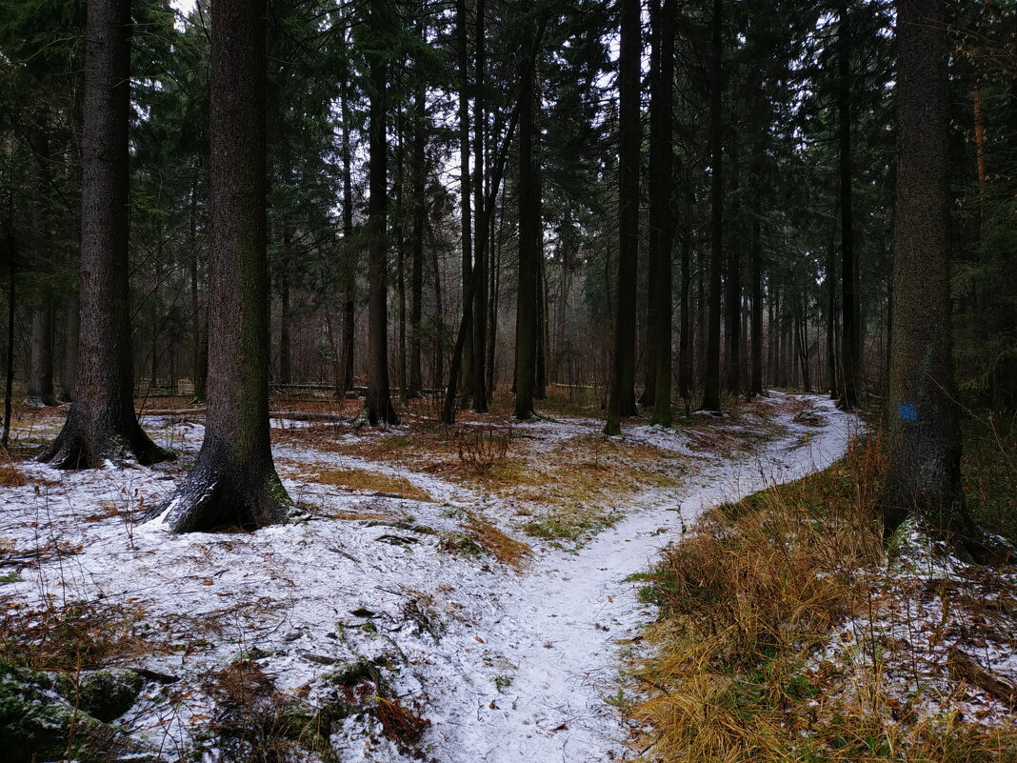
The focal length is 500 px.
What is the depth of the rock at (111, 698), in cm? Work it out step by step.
Endpoints: (79, 687), (142, 687)
Real size ≈ 25.8 cm
Apparent size = 142 − 79 = 63 px
Distance = focal length × real size / apparent size = 500 × 25.8 / 63 = 204.8 cm
